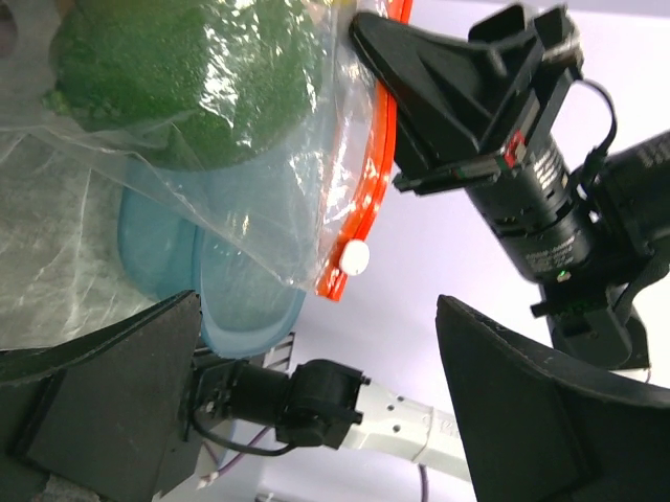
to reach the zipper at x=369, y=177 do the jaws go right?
Yes
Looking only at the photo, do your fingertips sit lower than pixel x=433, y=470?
No.
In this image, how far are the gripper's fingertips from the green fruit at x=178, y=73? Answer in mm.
Around 85mm, I'd say.
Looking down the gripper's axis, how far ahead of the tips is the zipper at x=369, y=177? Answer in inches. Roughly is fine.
2in more.
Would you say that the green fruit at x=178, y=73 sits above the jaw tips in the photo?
Yes.
